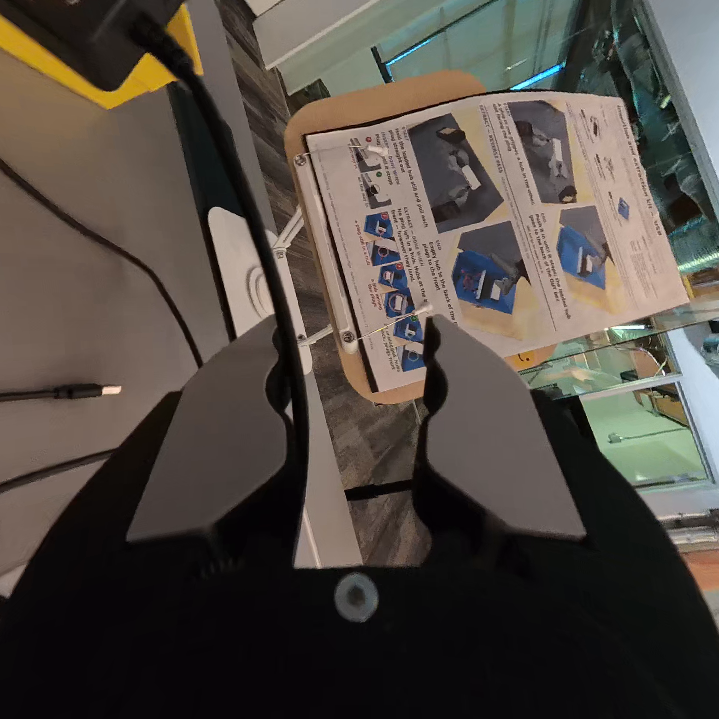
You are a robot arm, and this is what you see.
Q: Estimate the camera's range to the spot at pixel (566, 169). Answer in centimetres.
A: 41.0 cm from the camera.
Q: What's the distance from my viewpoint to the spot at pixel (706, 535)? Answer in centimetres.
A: 365.4 cm or so.
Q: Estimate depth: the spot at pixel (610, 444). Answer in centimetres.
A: Estimated at 473.8 cm.
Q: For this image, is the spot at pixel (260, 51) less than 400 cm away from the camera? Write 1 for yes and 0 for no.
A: 1
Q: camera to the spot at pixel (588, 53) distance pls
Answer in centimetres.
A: It's about 397.2 cm away.
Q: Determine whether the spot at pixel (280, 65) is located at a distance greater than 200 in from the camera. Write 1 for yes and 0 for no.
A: 0
